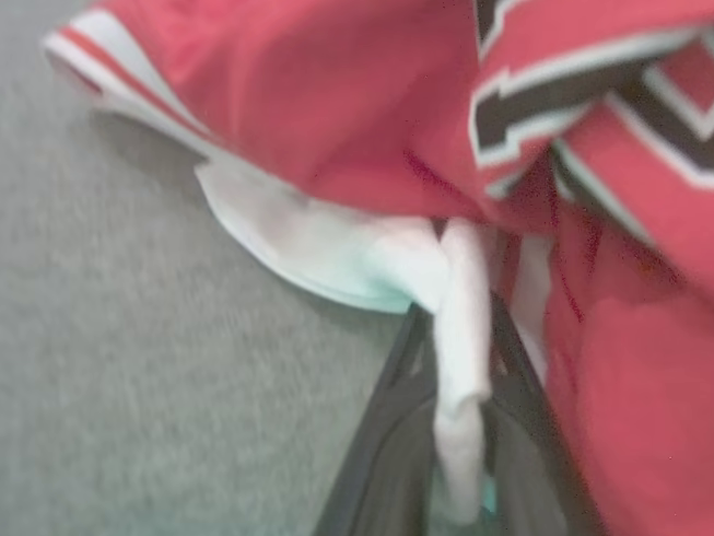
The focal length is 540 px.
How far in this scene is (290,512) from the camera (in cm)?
9.8

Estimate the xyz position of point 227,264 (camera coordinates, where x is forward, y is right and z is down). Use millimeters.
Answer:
(132, -29, -1)

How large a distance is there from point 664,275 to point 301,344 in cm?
7.5

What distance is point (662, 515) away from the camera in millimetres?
62

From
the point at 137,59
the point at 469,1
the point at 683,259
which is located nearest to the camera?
the point at 683,259

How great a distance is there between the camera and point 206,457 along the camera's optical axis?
0.344 feet

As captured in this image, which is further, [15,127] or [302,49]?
[15,127]

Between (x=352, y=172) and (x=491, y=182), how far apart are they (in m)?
0.032

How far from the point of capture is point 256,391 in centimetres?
11.2

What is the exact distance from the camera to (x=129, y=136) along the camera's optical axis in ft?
0.536

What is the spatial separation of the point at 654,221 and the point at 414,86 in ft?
0.151

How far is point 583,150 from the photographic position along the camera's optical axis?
6.7 centimetres

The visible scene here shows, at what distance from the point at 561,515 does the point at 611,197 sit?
0.040 m

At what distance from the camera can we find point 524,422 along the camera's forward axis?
6.9cm

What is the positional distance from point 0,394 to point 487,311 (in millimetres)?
96

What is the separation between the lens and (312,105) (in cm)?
9.4

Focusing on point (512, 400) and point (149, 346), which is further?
point (149, 346)

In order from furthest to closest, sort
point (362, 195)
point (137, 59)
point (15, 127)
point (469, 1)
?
point (15, 127) > point (137, 59) > point (362, 195) > point (469, 1)

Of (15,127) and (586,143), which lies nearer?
(586,143)

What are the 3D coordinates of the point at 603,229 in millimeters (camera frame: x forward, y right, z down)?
(76, 37, -6)

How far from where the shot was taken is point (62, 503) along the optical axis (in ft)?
0.334

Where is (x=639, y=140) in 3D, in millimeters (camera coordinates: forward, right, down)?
(63, 36, -17)

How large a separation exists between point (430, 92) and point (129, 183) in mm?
93
